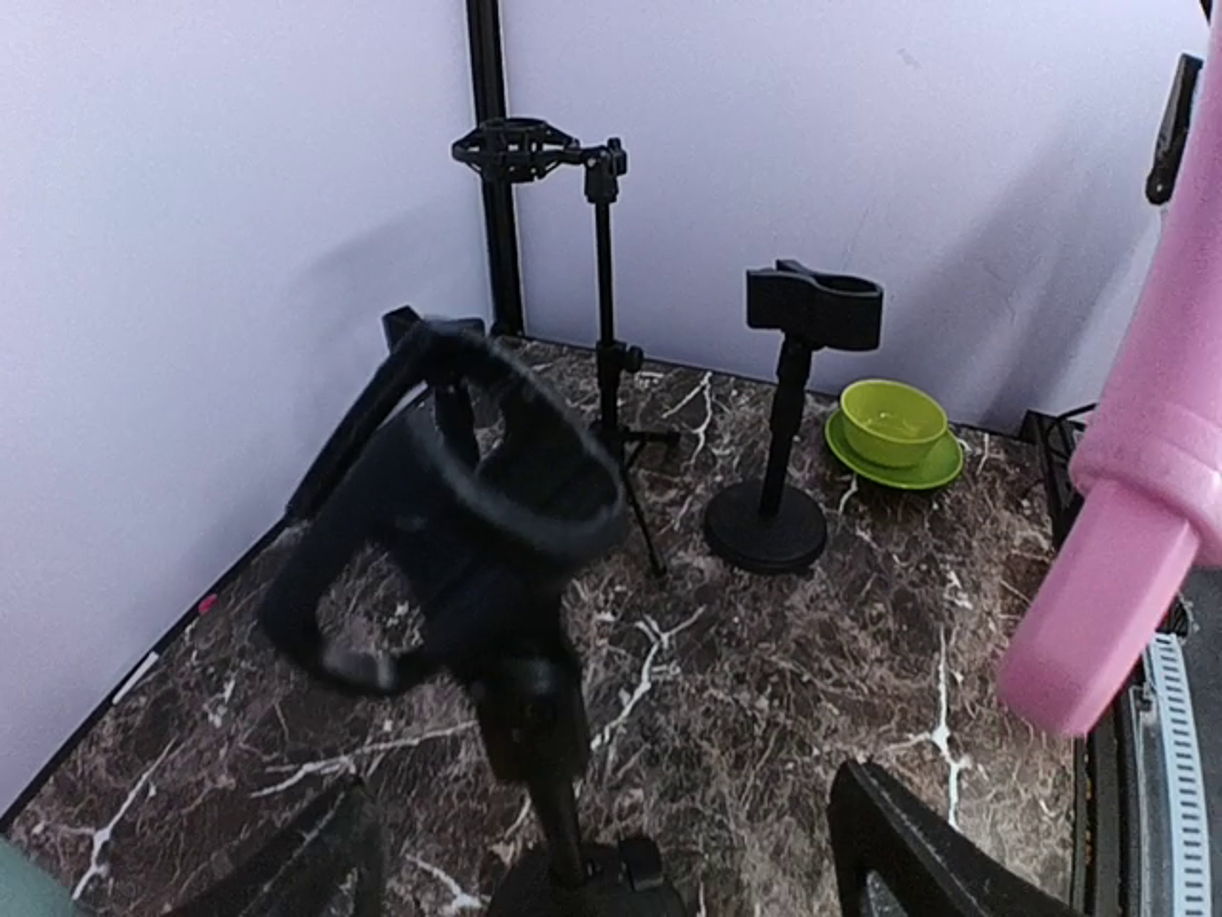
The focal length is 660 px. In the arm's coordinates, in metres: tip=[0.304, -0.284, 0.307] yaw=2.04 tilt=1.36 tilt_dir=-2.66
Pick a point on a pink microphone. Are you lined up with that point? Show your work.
Pink microphone: pixel (1148, 459)
Going straight down, the gripper lands: below the picture
Error right in the picture ≈ 0.076 m
Error up in the picture ≈ 0.013 m
Picture right, in the arm's axes = (cos(yaw), sin(yaw)) = (cos(2.04), sin(2.04)) = (-0.452, 0.892)
Picture up, in the arm's axes = (-sin(yaw), cos(yaw)) = (-0.892, -0.452)
Move = error right × picture right + error up × picture up = 0.076 × (-0.452, 0.892) + 0.013 × (-0.892, -0.452) = (-0.046, 0.062) m
Goal = tip + move = (0.304, -0.284) + (-0.046, 0.062) = (0.258, -0.222) m
Distance to move = √((-0.046)² + 0.062²) = 0.077 m
Lined up (within 0.02 m)? 0.077 ≥ 0.02, so no
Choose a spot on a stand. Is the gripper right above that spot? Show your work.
Stand: pixel (516, 151)
Going straight down, the gripper lands: below the picture
Error right in the picture ≈ -0.061 m
Error up in the picture ≈ 0.437 m
Picture right, in the arm's axes = (cos(yaw), sin(yaw)) = (cos(2.04), sin(2.04)) = (-0.452, 0.892)
Picture up, in the arm's axes = (-sin(yaw), cos(yaw)) = (-0.892, -0.452)
Move = error right × picture right + error up × picture up = -0.061 × (-0.452, 0.892) + 0.437 × (-0.892, -0.452) = (-0.362, -0.252) m
Goal = tip + move = (0.304, -0.284) + (-0.362, -0.252) = (-0.058, -0.536) m
Distance to move = √((-0.362)² + (-0.252)²) = 0.441 m
Lined up (within 0.02 m)? 0.441 ≥ 0.02, so no
